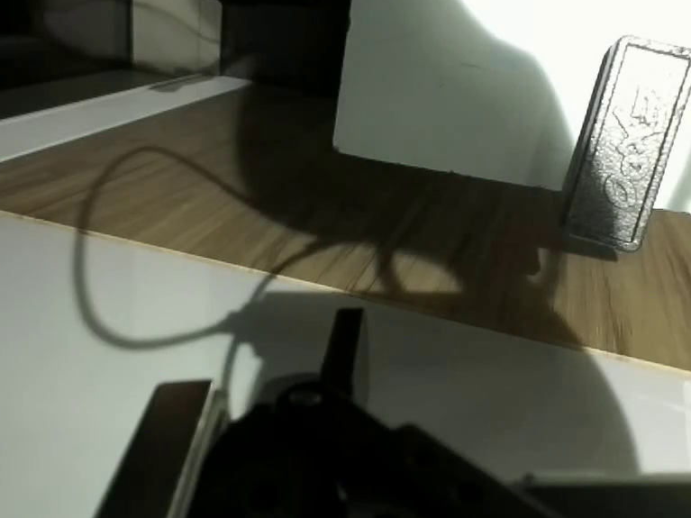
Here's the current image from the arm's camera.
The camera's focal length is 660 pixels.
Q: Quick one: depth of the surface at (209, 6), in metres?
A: around 1.474 m
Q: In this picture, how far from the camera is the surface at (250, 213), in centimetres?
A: around 80.9 cm
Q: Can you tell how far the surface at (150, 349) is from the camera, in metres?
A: around 0.534 m
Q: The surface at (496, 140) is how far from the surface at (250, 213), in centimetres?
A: around 42.8 cm
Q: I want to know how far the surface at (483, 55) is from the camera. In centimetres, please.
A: around 42.9 cm
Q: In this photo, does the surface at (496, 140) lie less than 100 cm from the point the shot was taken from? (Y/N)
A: Y
